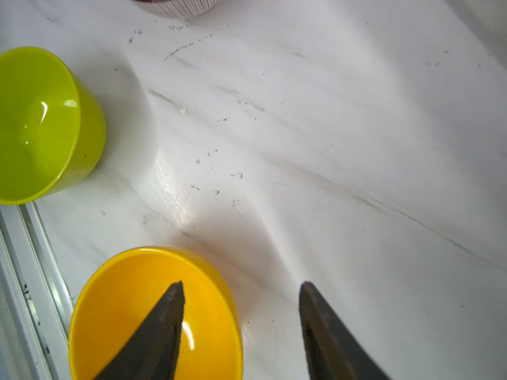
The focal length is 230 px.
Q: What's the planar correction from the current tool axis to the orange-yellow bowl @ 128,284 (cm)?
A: left by 8.1 and down by 6.4
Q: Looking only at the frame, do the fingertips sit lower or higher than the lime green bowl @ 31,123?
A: lower
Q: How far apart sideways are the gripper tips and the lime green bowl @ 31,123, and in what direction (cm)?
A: left by 19.7
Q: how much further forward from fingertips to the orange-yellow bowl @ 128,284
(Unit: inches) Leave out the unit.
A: 2.1
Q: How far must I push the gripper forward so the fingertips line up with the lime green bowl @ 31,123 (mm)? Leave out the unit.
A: 153
